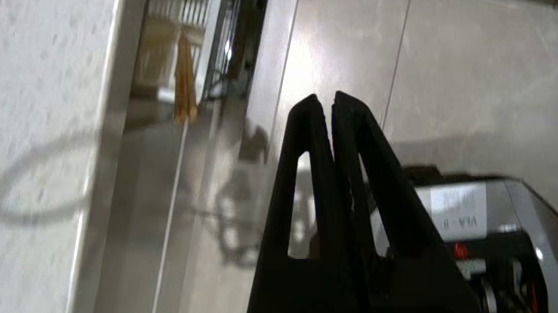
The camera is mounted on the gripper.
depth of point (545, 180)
Approximately 1.141m.
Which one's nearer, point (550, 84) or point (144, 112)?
Point (144, 112).
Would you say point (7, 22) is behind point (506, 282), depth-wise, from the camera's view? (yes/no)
No.
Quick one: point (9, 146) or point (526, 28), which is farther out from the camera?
Point (526, 28).
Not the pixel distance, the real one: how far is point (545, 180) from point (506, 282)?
Approximately 0.306m.
